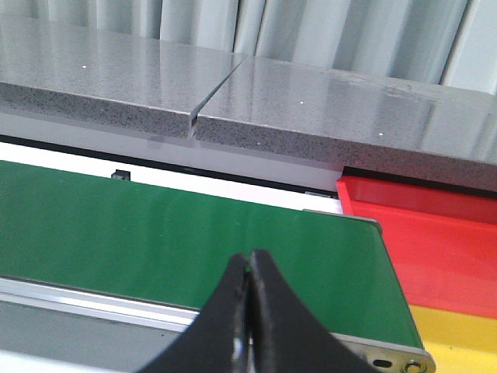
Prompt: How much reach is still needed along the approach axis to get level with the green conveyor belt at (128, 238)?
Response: 16.5 centimeters

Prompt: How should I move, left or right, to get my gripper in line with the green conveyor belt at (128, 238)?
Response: Left

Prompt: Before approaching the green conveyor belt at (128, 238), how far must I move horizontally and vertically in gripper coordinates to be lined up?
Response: 9.4 centimeters left, 7.8 centimeters down

